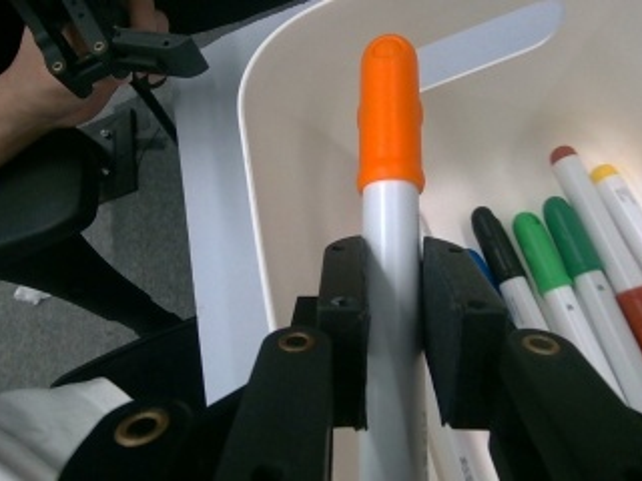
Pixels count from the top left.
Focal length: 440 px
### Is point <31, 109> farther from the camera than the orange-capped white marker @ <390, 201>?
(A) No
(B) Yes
B

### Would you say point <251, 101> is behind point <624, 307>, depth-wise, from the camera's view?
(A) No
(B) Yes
A

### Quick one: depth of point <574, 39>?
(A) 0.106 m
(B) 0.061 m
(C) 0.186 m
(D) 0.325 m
C

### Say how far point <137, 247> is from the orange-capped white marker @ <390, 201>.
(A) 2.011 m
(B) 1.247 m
B

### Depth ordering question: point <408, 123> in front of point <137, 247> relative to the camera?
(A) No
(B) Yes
B

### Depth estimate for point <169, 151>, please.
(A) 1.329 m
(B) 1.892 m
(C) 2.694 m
A

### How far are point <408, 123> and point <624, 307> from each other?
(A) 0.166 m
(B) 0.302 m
A

